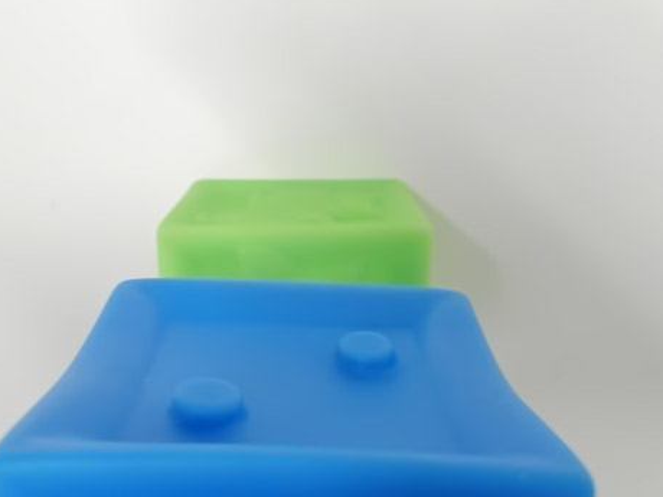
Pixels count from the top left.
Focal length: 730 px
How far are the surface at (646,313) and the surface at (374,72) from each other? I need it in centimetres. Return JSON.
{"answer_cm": 9.7}
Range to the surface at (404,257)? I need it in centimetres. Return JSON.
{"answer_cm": 14.1}
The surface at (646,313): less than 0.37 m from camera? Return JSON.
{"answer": true}
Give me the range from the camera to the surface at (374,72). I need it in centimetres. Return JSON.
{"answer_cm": 18.0}
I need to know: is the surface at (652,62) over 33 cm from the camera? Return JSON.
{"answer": false}
